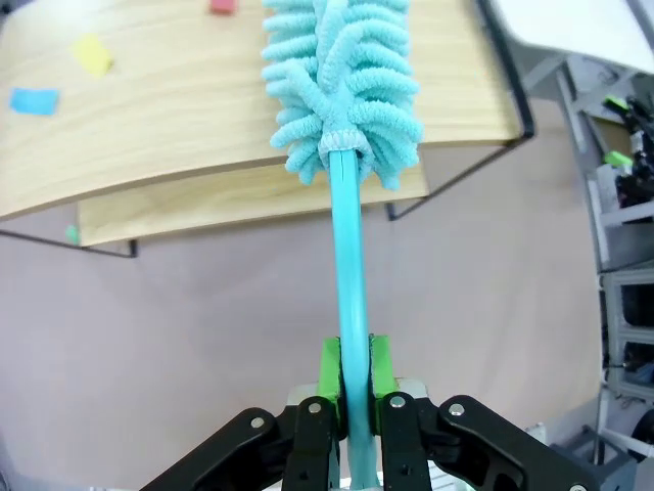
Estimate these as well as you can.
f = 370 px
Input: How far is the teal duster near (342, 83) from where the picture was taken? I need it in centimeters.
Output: About 12.0 cm.
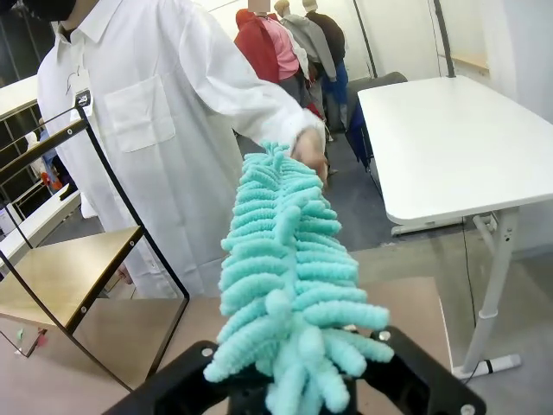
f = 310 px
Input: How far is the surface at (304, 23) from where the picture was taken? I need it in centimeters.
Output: About 259.0 cm.
